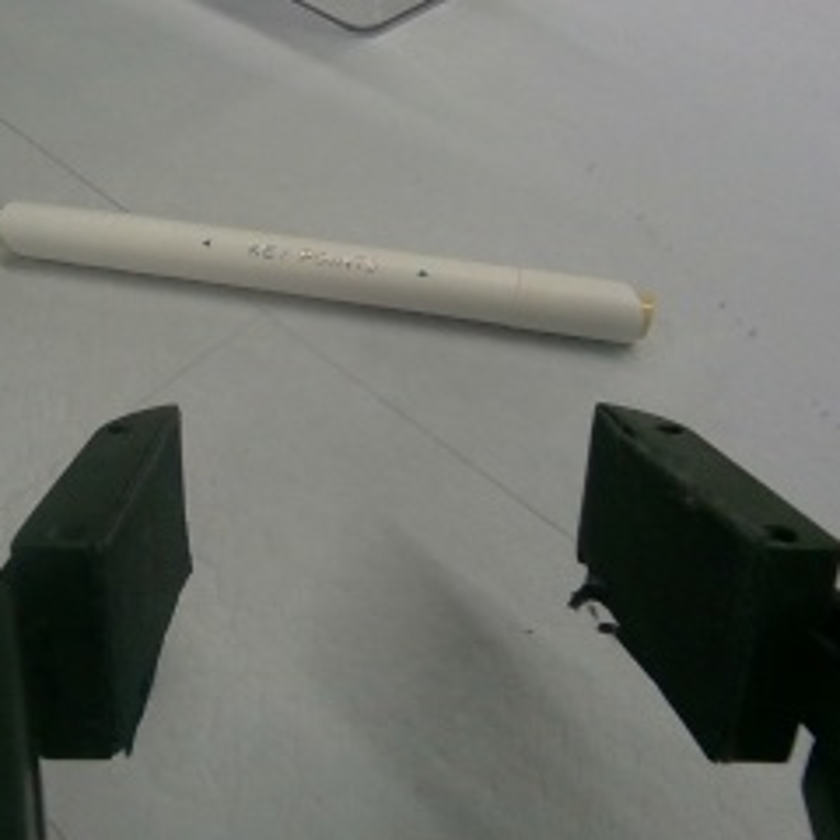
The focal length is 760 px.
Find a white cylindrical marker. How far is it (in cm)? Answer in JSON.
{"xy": [320, 271], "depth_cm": 16.5}
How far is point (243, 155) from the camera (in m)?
0.205
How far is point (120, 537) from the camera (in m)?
0.073
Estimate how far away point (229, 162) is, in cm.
20.4
